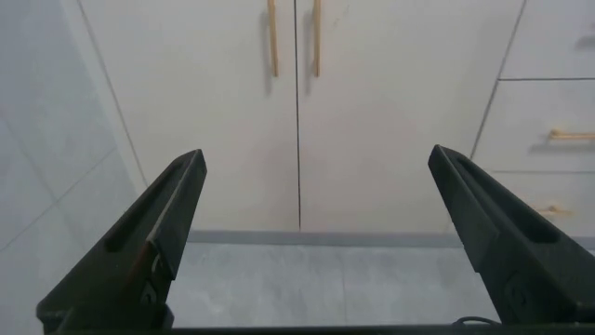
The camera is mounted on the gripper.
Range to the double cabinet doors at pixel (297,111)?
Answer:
The distance from the camera to the double cabinet doors at pixel (297,111) is 65.9 centimetres.
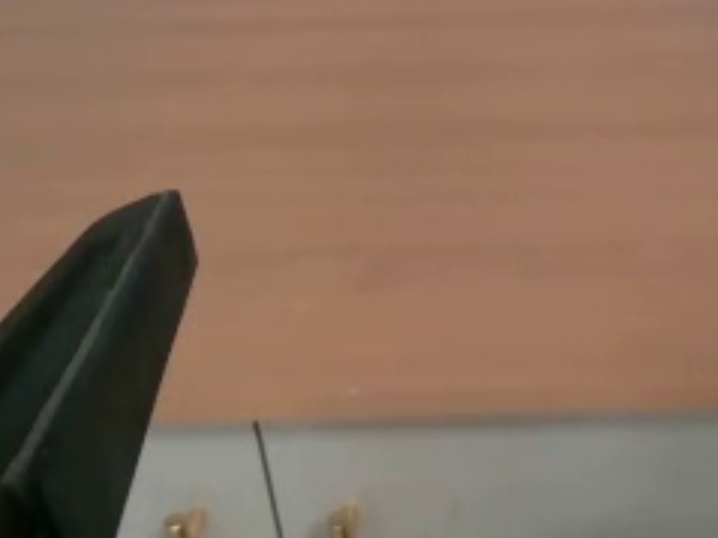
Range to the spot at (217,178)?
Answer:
The distance from the camera to the spot at (217,178) is 61.8 centimetres.
